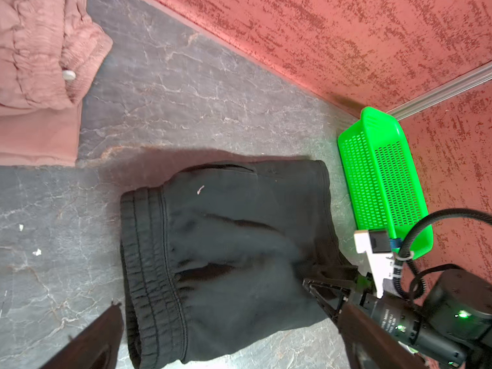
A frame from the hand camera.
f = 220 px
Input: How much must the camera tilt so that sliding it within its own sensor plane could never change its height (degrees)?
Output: Roughly 41°
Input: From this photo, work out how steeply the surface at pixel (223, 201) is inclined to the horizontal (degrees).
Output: Roughly 13°
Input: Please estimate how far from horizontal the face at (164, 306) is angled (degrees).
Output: Roughly 14°
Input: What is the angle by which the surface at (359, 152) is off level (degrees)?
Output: Roughly 72°
